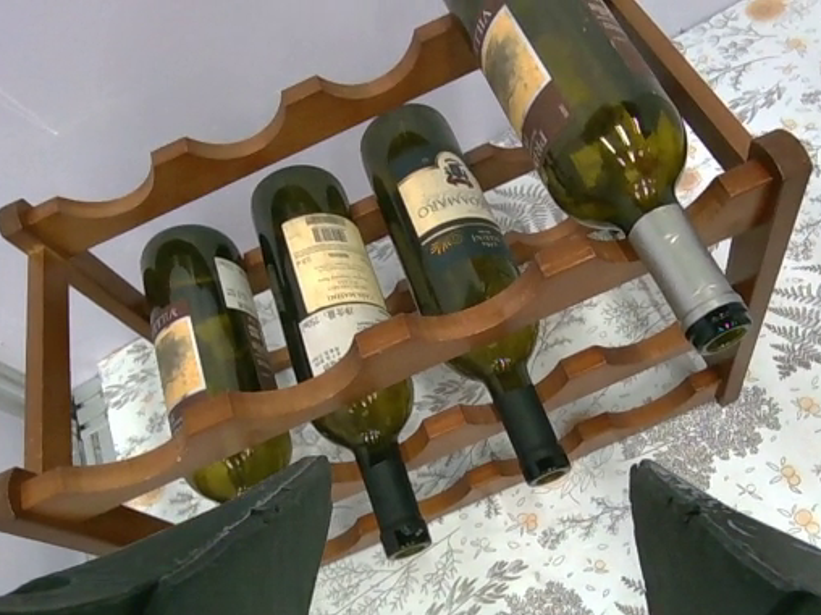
Prompt: What side-to-side motion aligns the claw with the wine bottle at [209, 336]? Report lengths in centimetres. Answer in JSON. Count right as positive.
Response: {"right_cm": -18.8}

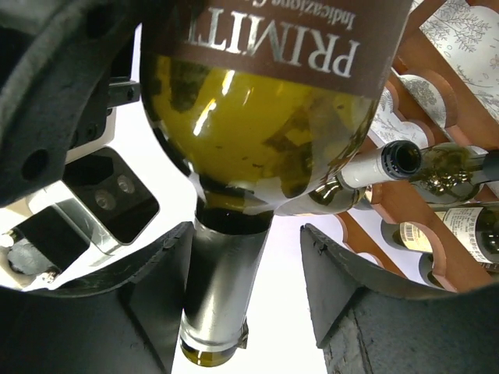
Prompt: What side-to-side motion aligns the claw with the rack at [468, 125]? Report lengths in centimetres. Answer in JSON. Positive means right.
Response: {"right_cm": 21.1}

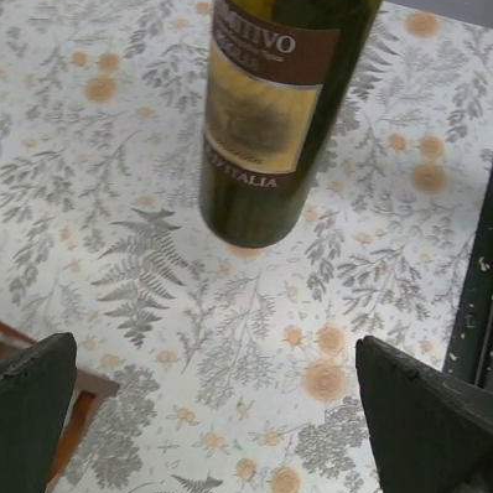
Prompt: What side-to-side motion aligns the claw with the bottle at [286, 39]? Report lengths in centimetres. Answer in JSON. Positive means right.
Response: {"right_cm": 2.9}

